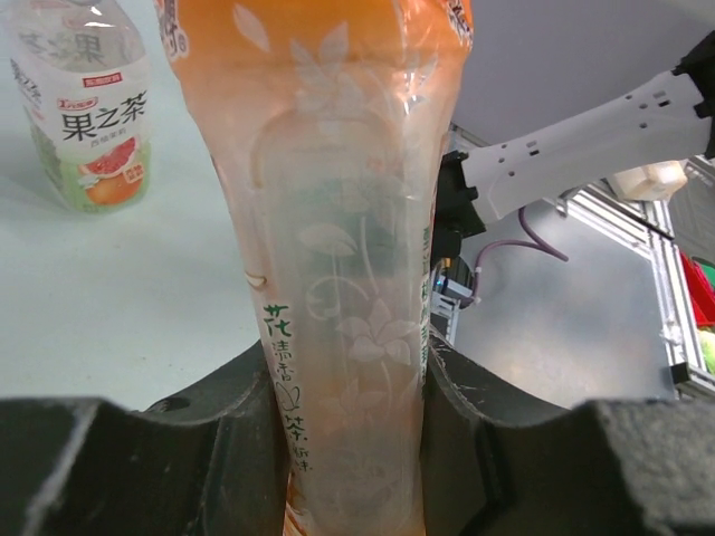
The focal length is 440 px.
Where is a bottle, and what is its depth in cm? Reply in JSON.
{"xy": [78, 55], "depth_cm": 29.3}
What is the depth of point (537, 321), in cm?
59.2
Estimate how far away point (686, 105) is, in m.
0.334
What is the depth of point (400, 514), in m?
0.110
